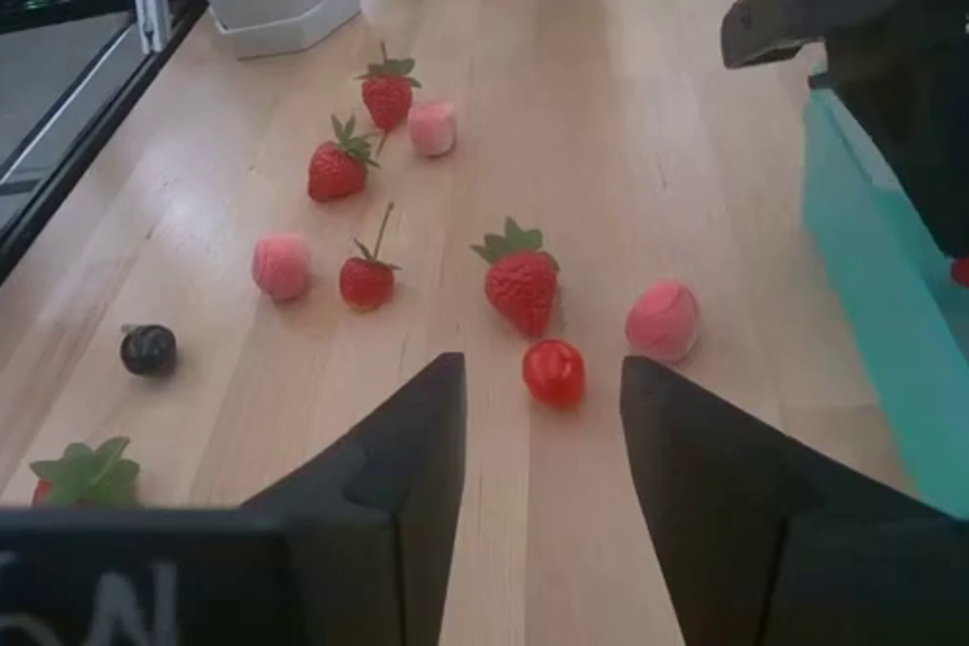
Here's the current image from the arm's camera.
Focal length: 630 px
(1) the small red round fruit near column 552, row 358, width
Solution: Roughly 0.9 in
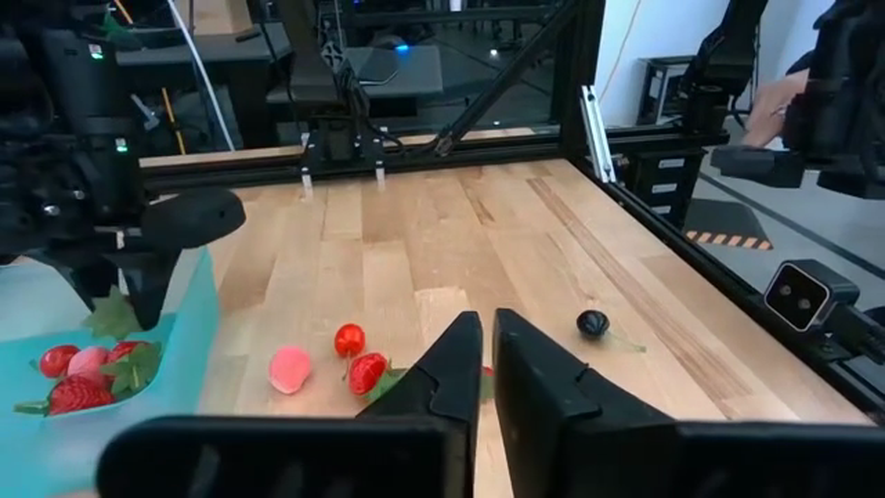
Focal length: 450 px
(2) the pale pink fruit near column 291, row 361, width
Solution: Roughly 1.1 in
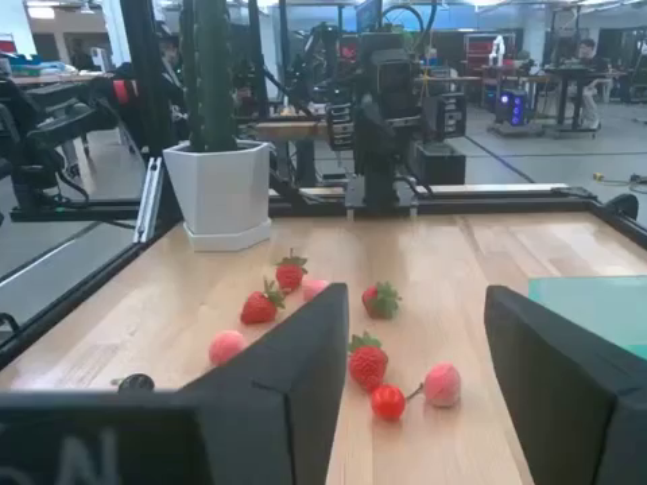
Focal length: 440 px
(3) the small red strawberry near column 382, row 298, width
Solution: Roughly 1.4 in
